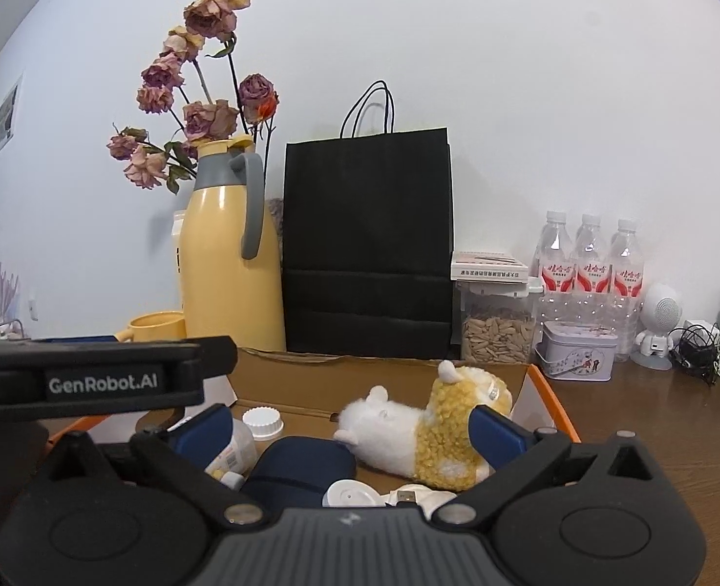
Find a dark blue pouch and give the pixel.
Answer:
[303,467]

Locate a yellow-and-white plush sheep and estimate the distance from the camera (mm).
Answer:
(425,433), 231 mm

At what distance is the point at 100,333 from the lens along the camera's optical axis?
3.004 feet

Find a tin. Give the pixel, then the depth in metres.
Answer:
[576,350], 0.416 metres

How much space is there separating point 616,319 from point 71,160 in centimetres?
147.2

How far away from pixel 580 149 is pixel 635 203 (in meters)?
0.132

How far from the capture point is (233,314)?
0.428 metres

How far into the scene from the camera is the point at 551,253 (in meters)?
0.496

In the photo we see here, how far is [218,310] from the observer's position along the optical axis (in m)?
0.424

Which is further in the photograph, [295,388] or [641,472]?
[295,388]

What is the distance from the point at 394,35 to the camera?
1.754ft

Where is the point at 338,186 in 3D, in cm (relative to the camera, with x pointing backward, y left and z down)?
(-51.5, 3.1, -15.6)

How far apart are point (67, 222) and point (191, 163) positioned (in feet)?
2.401

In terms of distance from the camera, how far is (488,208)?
1.815ft

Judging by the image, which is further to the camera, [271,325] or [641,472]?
[271,325]

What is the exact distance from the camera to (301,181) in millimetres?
531

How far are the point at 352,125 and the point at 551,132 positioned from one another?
340mm

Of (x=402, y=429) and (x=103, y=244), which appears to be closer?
(x=402, y=429)

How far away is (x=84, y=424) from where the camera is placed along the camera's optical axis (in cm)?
19.2

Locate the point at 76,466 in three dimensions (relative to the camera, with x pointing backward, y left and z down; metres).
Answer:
(-0.062, 0.071, 0.042)

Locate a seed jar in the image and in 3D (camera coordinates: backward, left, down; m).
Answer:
[496,335], at (-0.455, -0.180, 0.054)
